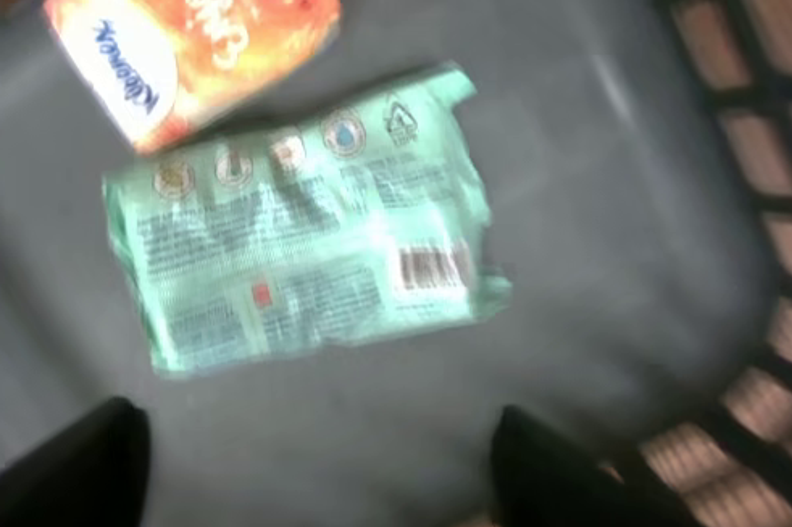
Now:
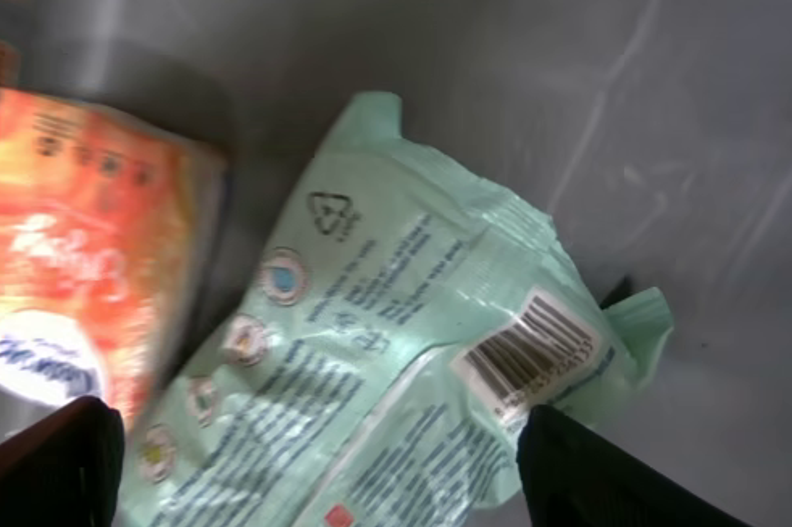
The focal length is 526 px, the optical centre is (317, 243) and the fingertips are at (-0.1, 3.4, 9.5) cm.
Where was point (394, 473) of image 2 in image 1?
[315, 287]
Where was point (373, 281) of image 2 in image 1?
[396, 175]
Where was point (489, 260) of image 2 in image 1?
[456, 209]
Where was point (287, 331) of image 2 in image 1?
[319, 167]
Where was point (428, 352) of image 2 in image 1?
[386, 233]
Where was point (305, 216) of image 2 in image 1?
[382, 111]
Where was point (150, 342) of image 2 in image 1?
[216, 107]
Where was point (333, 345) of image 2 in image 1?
[338, 194]
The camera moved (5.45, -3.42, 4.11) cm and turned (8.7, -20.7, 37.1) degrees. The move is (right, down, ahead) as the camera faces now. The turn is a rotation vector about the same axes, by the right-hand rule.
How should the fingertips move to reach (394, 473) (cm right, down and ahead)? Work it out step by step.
Match in image 1: (315, 287)
Lens distortion: small
Corrected for the turn = (315, 287) rotated by (-8.7, 20.7, -37.1) degrees = (560, 298)
Disparity in y = 298 - 473 = -175 px
Pixels from centre = 298 - 243 = 55 px
Depth = (focal length * move down - pixels from centre * move ahead) / disparity = (526 * (-3.42) - 55 * 4.11) / (-175) = (-1798.92 - 226.05) / (-175) = -2024.97 / (-175) = 11.6 cm
Right of the camera = (x - centre x) * depth / focal length = (394 - 317) * 11.6 / 526 = 1.7 cm
Down from the camera = (y - centre y) * depth / focal length = (473 - 243) * 11.6 / 526 = 5.1 cm
From the fingertips = (right, down, depth) - fingertips = (1.7, 5.1, 11.6) - (-0.1, 3.4, 9.5) = (1.8, 1.7, 2.1) cm
Would closing now pinch that exact spot? no
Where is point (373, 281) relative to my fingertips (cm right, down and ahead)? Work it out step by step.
Match in image 1: (396, 175)
Lens distortion: small
Corrected for the turn = (396, 175) rotated by (-8.7, 20.7, -37.1) degrees = (554, 147)
Disparity in x = 554 - 373 = 181 px
Pixels from centre = 554 - 317 = 237 px
Depth = (focal length * move right - pixels from centre * move ahead) / disparity = (526 * 5.45 - 237 * 4.11) / 181 = (2866.7 - 974.07) / 181 = 1892.63 / 181 = 10.5 cm
Right of the camera = (x - centre x) * depth / focal length = (373 - 317) * 10.5 / 526 = 1.1 cm
Down from the camera = (y - centre y) * depth / focal length = (281 - 243) * 10.5 / 526 = 0.8 cm
From the fingertips = (right, down, depth) - fingertips = (1.1, 0.8, 10.5) - (-0.1, 3.4, 9.5) = (1.2, -2.6, 1.0) cm
Would closing now pinch that exact spot? no
